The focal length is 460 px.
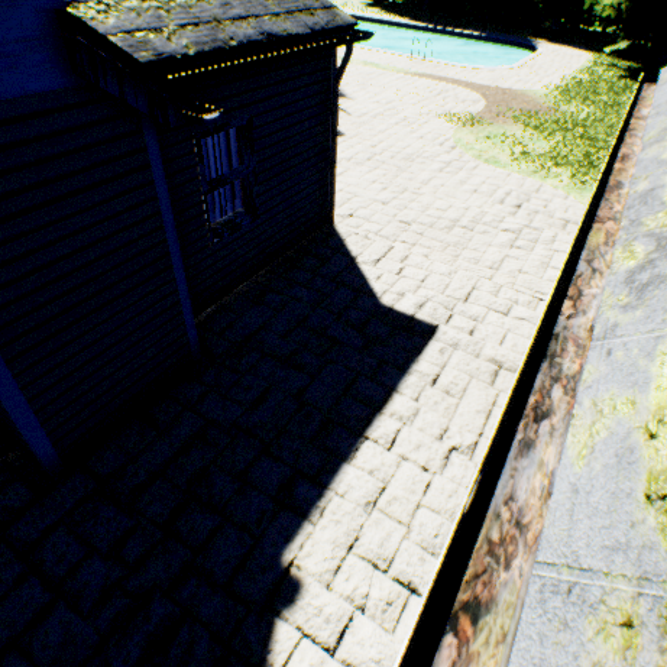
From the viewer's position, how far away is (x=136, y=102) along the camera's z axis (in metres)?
3.92

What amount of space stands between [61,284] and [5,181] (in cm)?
100

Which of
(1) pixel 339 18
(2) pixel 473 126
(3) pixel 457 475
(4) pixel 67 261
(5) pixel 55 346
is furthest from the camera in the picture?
(2) pixel 473 126

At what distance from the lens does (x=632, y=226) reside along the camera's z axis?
2.19 meters

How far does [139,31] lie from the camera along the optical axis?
4.37 m

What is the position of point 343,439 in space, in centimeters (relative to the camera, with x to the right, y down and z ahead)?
(14, 118, 543)

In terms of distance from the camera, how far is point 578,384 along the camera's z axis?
1735 mm

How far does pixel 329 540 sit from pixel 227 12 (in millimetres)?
5858

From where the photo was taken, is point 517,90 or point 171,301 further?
point 517,90

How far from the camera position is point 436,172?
1105 cm

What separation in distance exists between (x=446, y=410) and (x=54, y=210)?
15.0ft

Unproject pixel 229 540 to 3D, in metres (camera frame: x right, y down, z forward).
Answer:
(-0.95, 1.90, 4.62)

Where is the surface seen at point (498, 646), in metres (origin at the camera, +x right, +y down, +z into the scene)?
(0.40, 0.74, 1.16)

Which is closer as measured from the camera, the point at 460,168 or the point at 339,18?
the point at 339,18

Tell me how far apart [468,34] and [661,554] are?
34.0 meters

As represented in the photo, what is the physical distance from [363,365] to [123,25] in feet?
15.0

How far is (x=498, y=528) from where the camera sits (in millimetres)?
1359

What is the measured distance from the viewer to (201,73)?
4.62m

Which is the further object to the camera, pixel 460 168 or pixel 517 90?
pixel 517 90

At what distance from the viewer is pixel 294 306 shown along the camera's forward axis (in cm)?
714

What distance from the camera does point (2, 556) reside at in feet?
14.8

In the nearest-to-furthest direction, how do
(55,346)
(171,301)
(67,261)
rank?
(67,261) < (55,346) < (171,301)

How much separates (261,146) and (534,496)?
20.4 ft
